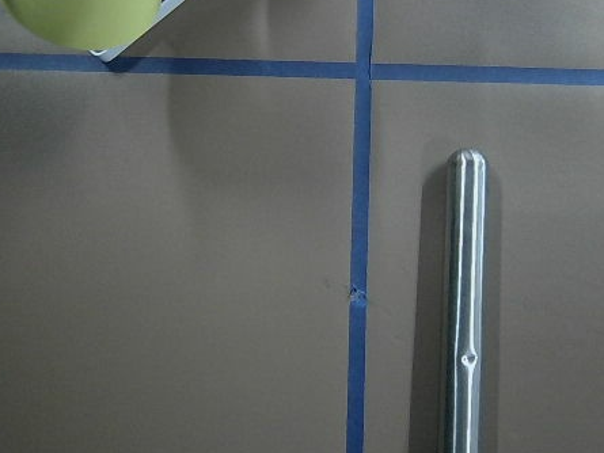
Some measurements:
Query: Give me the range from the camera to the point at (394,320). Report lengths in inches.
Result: Approximately 14.6 in.
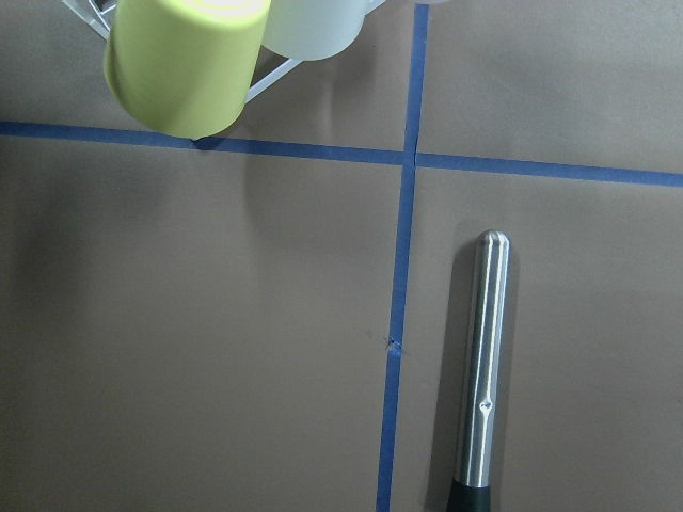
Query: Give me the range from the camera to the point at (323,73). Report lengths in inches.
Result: Approximately 13.9 in.
